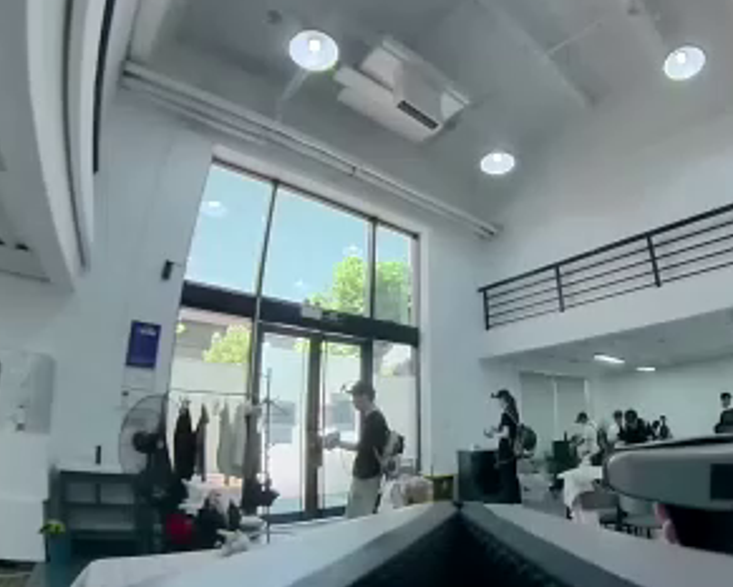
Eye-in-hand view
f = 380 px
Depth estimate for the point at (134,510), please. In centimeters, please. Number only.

313

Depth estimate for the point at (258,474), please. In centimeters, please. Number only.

389

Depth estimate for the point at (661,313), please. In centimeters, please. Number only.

398

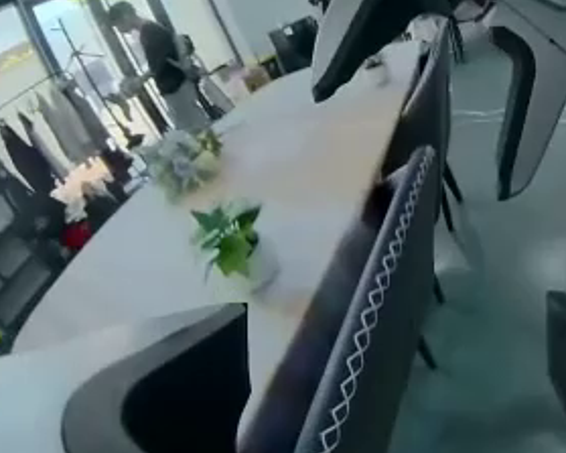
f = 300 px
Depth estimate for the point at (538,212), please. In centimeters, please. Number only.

96

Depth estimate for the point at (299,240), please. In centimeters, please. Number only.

37

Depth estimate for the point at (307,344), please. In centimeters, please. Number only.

29

